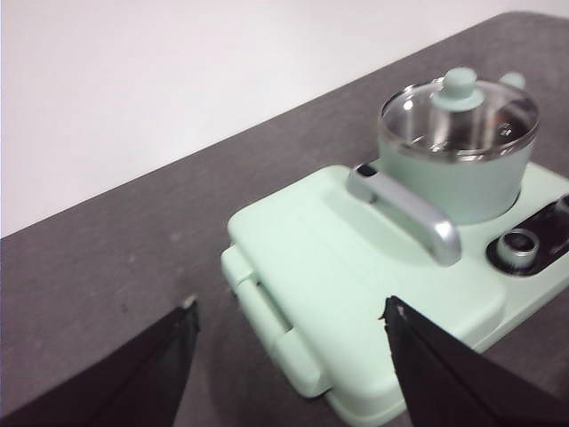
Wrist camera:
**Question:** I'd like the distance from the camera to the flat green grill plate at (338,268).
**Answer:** Roughly 37.6 centimetres

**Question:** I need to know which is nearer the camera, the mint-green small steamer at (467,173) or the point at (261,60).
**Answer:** The mint-green small steamer at (467,173)

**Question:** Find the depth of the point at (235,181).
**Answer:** Roughly 66.6 centimetres

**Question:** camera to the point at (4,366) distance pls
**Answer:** Roughly 45.9 centimetres

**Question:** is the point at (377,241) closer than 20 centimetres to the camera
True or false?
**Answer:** False

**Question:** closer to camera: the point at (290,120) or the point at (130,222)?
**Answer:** The point at (130,222)

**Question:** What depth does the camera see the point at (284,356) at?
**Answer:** Roughly 33.3 centimetres

